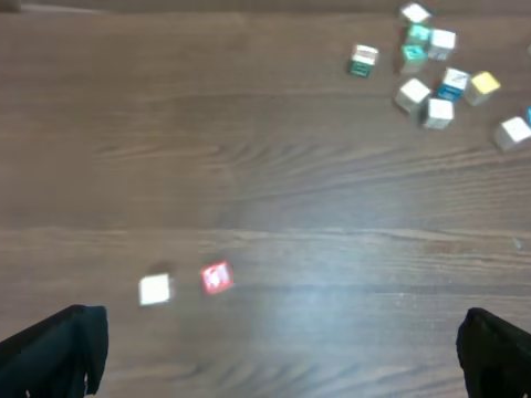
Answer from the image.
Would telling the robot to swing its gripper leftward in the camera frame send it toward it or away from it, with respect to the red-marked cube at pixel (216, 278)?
toward it
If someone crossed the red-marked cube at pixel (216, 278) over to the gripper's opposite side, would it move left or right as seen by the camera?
right
